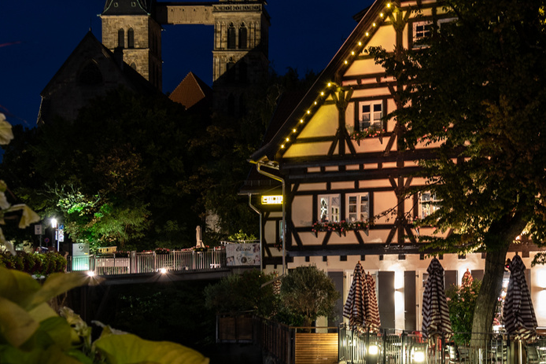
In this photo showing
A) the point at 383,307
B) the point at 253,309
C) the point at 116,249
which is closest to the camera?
the point at 383,307

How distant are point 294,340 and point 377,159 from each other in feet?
29.7

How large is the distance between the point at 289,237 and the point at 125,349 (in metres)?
24.6

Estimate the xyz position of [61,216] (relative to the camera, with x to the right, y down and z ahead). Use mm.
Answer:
(-10845, 1919, 40551)

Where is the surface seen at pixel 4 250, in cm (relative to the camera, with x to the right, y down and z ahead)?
(-70, 19, 208)

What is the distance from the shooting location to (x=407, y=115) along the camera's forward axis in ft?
53.4

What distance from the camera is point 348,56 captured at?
24129 millimetres

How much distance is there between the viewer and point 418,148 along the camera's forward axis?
23.3 metres

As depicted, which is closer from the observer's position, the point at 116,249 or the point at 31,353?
the point at 31,353

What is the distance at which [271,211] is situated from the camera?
30852 mm

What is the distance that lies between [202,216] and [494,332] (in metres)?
29.1

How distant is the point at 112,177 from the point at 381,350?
1140 inches

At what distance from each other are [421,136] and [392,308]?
28.8 ft

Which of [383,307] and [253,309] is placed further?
[253,309]

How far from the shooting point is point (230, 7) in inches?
3102

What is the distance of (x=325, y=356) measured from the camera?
53.9 feet

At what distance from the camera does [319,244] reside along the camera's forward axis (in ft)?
83.2

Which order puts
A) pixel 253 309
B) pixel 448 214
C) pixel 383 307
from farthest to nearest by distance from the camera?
pixel 253 309 → pixel 383 307 → pixel 448 214

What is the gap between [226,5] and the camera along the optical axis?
78871 millimetres

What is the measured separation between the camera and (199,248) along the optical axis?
35830 mm

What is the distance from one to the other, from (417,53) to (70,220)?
93.0 feet

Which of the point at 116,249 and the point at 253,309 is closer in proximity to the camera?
the point at 253,309

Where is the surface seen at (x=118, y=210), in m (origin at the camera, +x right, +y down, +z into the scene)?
(-8.08, 1.60, 40.95)
